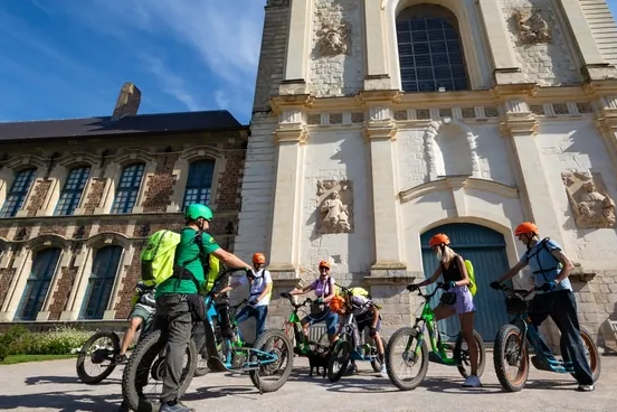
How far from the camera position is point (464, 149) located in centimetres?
1067

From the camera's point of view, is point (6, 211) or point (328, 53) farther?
point (6, 211)

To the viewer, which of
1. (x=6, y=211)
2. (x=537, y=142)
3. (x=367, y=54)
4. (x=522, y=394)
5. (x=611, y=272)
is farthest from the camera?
(x=6, y=211)

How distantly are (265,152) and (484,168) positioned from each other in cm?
697

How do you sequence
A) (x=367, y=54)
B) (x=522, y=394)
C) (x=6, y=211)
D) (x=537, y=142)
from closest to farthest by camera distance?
(x=522, y=394) → (x=537, y=142) → (x=367, y=54) → (x=6, y=211)

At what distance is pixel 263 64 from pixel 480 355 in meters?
12.7

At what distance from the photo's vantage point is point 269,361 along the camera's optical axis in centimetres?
424

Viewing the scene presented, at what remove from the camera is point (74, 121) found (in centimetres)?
1941

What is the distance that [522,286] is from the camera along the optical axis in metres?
8.38

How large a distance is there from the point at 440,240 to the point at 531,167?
704 cm

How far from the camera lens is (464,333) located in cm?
436

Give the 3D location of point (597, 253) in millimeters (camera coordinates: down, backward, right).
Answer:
(1257, -8454, 7637)

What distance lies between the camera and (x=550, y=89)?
10.7m

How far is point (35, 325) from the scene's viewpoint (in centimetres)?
1259

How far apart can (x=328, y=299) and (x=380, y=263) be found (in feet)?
12.5

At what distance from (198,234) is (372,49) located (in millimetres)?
11472

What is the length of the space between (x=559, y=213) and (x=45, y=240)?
17.8 meters

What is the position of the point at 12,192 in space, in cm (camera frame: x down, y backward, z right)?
(-59, -1595, -1247)

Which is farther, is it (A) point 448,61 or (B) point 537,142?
(A) point 448,61

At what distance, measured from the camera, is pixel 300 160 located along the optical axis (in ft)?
36.1

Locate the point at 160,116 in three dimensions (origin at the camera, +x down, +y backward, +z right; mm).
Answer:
(-4658, -18923, -7663)

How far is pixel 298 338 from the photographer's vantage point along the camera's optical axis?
569 cm

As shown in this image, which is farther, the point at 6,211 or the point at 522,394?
the point at 6,211
